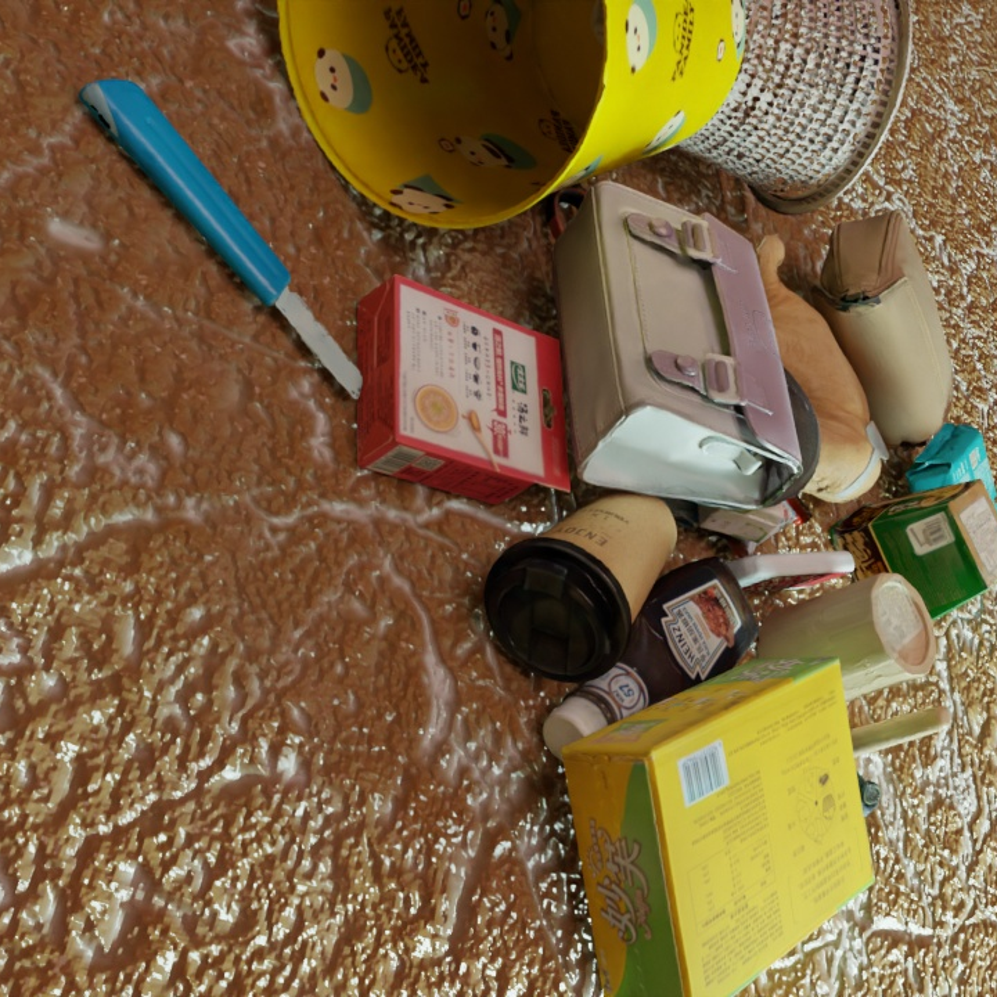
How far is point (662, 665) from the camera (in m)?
0.80
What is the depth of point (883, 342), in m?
1.09
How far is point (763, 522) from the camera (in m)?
0.96
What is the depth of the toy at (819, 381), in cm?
104.5
